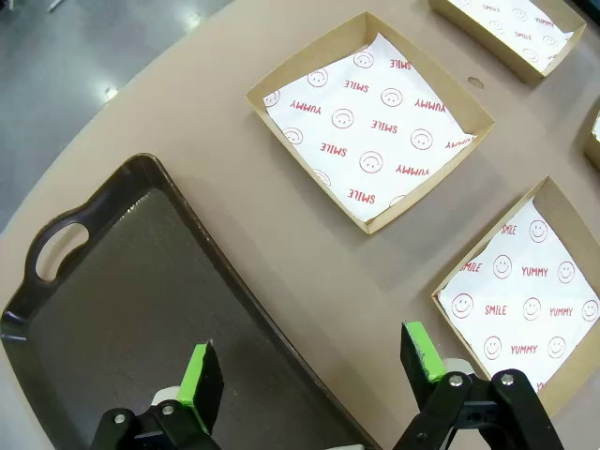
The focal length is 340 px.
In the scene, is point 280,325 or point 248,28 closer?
point 280,325

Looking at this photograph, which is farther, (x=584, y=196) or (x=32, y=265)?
(x=32, y=265)

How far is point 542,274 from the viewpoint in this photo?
220 millimetres

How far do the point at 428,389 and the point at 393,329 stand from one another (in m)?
0.143

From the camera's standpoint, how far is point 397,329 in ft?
0.759

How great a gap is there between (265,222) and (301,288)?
0.056m

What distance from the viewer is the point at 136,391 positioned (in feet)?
0.814

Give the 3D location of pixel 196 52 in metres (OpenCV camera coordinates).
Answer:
(-0.103, -0.177, 0.296)

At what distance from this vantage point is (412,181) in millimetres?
244

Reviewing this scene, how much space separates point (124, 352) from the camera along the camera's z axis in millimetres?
255

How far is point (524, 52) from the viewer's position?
0.793ft

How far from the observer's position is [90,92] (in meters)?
1.381

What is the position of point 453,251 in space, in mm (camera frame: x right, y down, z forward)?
(114, 17, 234)

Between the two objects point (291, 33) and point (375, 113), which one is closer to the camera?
point (375, 113)

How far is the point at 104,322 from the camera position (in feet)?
0.862

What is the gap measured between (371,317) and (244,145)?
16.8 cm

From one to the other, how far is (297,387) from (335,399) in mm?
35

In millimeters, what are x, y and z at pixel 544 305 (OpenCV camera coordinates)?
(194, 60, 215)

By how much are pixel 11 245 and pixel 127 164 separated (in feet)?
0.723

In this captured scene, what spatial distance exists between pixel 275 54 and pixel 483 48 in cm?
19.7

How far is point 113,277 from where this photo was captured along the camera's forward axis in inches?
10.55
